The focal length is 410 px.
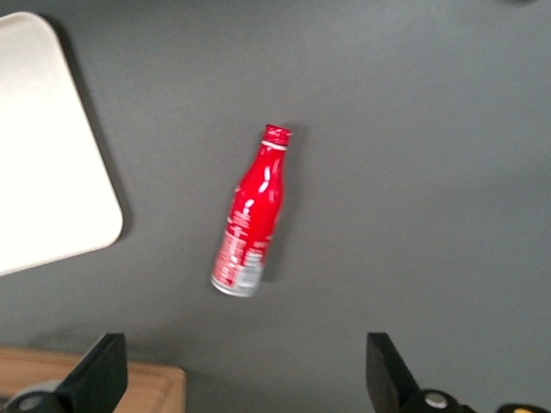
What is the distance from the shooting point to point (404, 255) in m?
0.470

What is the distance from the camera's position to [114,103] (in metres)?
0.436

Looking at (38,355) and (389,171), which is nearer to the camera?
(389,171)

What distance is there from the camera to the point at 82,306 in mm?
489

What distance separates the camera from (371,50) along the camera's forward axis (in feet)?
1.381

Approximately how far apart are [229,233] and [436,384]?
1.054ft

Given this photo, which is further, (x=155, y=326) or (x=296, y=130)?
(x=155, y=326)

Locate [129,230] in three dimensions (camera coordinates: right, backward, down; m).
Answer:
(-0.168, -0.468, 0.027)

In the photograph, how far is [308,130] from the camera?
0.441 m

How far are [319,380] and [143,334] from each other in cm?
22.3

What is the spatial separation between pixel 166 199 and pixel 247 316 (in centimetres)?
16.8

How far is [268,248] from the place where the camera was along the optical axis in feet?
1.545

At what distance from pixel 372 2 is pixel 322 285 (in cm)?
31.0

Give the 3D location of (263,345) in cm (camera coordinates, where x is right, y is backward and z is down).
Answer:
(-1.5, -49.7, 16.9)

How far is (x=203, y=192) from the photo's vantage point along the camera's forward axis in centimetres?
45.8

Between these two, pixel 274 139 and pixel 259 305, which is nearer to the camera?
pixel 274 139

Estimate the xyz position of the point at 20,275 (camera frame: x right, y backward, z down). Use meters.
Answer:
(-0.306, -0.482, 0.083)

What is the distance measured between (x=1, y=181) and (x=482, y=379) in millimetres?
615

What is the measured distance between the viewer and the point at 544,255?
1.532 feet

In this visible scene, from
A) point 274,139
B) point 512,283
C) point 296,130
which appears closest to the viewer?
point 274,139

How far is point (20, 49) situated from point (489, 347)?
2.066 ft

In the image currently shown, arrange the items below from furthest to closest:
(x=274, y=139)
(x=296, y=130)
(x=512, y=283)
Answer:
(x=512, y=283) → (x=296, y=130) → (x=274, y=139)

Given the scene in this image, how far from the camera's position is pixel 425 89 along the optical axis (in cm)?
42.9
